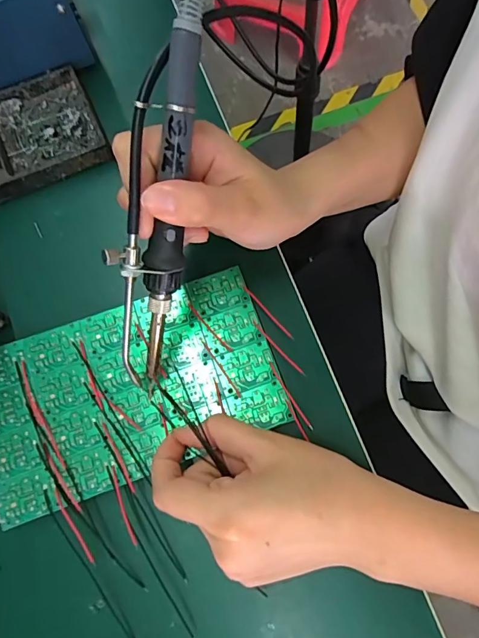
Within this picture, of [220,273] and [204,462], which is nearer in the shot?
[204,462]

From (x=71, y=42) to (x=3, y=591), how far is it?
35.4cm

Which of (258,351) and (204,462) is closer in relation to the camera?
(204,462)

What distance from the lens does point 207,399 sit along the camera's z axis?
0.259 metres

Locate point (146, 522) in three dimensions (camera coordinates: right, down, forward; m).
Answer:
(-0.052, 0.116, 0.251)

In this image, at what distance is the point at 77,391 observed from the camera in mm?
264

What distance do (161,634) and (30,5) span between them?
0.382m

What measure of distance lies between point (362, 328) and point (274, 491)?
0.257m

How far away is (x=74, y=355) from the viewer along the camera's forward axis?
0.884ft

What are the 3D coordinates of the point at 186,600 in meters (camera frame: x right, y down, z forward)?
(-0.029, 0.156, 0.243)

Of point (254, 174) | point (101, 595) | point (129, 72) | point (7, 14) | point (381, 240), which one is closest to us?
point (254, 174)

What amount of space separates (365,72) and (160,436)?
1.311m

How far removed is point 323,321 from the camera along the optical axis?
0.439 metres

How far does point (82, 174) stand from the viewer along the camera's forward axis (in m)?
0.314

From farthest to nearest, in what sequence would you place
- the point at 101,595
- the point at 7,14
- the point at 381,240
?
1. the point at 381,240
2. the point at 7,14
3. the point at 101,595

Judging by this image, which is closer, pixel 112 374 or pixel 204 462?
pixel 204 462

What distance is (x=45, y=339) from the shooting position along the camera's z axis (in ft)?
0.893

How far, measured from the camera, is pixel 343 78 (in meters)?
1.238

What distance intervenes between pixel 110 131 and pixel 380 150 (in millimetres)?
204

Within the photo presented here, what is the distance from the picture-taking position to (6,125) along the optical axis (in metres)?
0.322

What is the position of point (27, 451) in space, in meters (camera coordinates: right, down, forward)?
(-0.121, 0.077, 0.256)

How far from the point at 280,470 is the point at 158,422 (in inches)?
3.25

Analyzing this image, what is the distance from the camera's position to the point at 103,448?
10.07 inches
